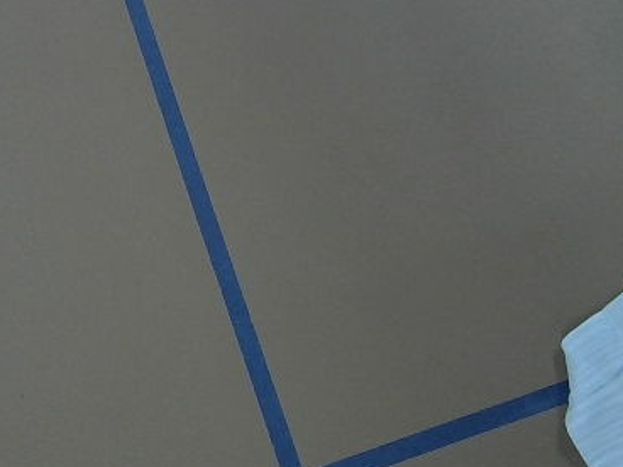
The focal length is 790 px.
> Calculate the distance from the surface at (x=73, y=97) to the surface at (x=90, y=252).
1. 0.05m
2. 0.09m
2
> what depth is the surface at (x=80, y=281) at
1. 0.74m
2. 0.40m
2
> What's the distance to the surface at (x=232, y=462) from the camera position?
1. 0.19m
2. 0.38m
3. 0.27m
2
> What depth would a depth sensor at the camera report for the surface at (x=444, y=466)?
1. 0.20m
2. 0.38m
2
> What's the camera depth reading for the surface at (x=557, y=120)?
1. 0.42m
2. 0.75m
1
> Is the surface at (x=175, y=249) less than 0.27m from the camera?
1. Yes
2. No
2
